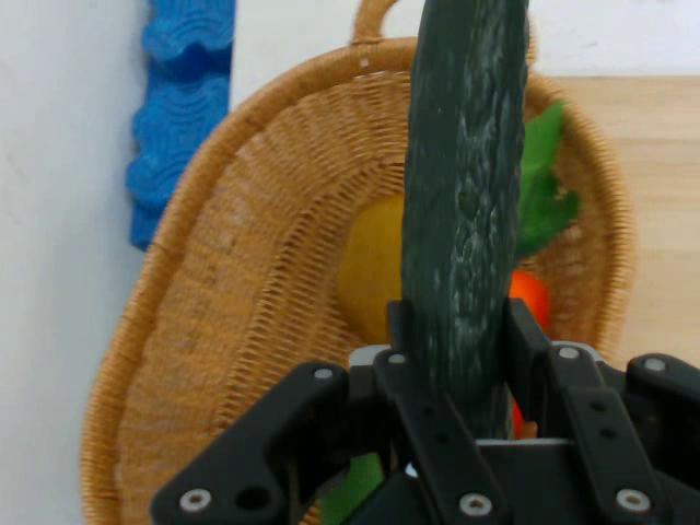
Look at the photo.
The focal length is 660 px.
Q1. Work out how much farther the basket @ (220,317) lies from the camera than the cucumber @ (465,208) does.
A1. 273 mm

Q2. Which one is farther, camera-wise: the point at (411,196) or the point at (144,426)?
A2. The point at (144,426)

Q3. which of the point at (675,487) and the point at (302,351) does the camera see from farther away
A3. The point at (302,351)

